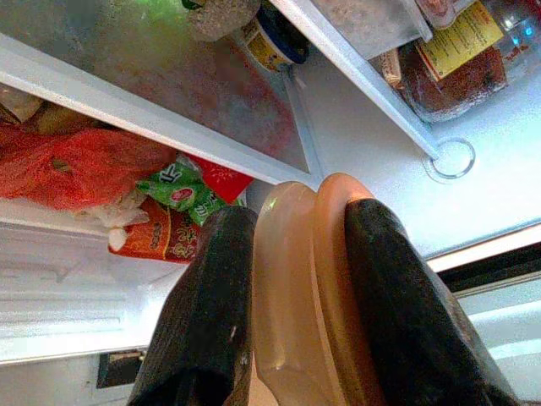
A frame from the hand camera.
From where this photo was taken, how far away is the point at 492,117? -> 37.2 centimeters.
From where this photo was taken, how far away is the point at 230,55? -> 45.4 centimeters.
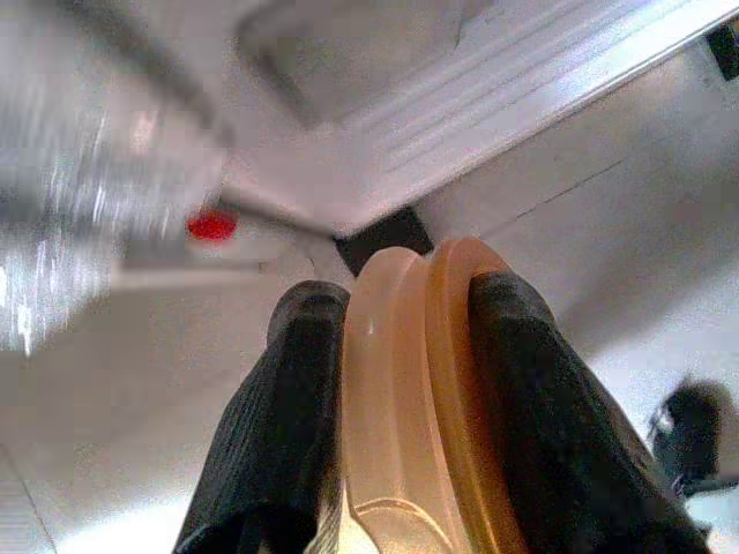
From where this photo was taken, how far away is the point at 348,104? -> 50.6 centimeters.
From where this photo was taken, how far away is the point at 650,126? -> 59.5 centimeters.
